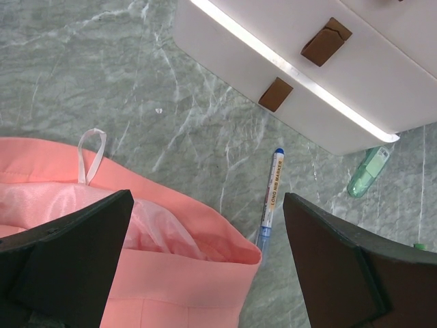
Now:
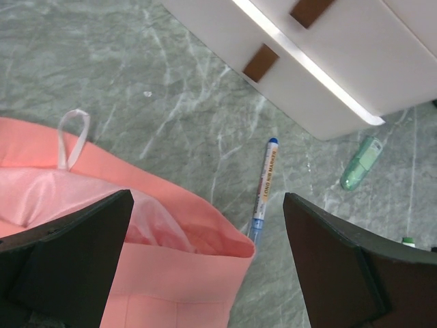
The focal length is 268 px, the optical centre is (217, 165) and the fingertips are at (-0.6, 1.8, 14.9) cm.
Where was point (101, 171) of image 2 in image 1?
[117, 184]
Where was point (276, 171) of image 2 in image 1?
[283, 180]
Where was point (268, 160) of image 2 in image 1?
[275, 170]
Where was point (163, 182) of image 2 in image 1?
[174, 193]
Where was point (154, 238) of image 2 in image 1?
[166, 246]
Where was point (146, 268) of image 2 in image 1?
[159, 274]
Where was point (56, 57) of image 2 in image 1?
[76, 81]
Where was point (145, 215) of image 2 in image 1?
[157, 224]
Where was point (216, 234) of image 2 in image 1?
[225, 241]
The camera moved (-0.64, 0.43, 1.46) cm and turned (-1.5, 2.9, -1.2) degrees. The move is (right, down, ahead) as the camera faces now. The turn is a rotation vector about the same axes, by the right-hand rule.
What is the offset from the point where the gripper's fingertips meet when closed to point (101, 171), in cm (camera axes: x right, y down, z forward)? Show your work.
In image 1: (117, 184)
Lens distortion: small
With the camera's turn undone = (117, 184) rotated by (1.5, -2.9, 1.2) degrees = (101, 175)
Disparity in y = 175 - 171 = 4 px, too small to triangulate
Depth by eye ≈ 23.4 cm
Right of the camera = (x - centre x) × depth / focal length = (101 - 217) × 23.4 / 268 = -10.1 cm
Down from the camera = (y - centre y) × depth / focal length = (171 - 165) × 23.4 / 268 = 0.5 cm
From the fingertips = (right, down, depth) - fingertips = (-10.1, 0.5, 23.4) - (-0.6, 1.8, 14.9) = (-9.5, -1.3, 8.5) cm
Between the fingers? no
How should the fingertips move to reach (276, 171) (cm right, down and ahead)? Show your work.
In image 1: (283, 180)
Lens distortion: small
With the camera's turn undone = (283, 180) rotated by (1.5, -2.9, 1.2) degrees = (268, 174)
Disparity in x = 268 - 276 = -8 px, too small to triangulate
Depth by eye ≈ 31.0 cm
Right of the camera = (x - centre x) × depth / focal length = (276 - 217) × 31.0 / 268 = 6.8 cm
Down from the camera = (y - centre y) × depth / focal length = (171 - 165) × 31.0 / 268 = 0.7 cm
From the fingertips = (right, down, depth) - fingertips = (6.8, 0.7, 31.0) - (-0.6, 1.8, 14.9) = (7.4, -1.1, 16.1) cm
Between the fingers? no
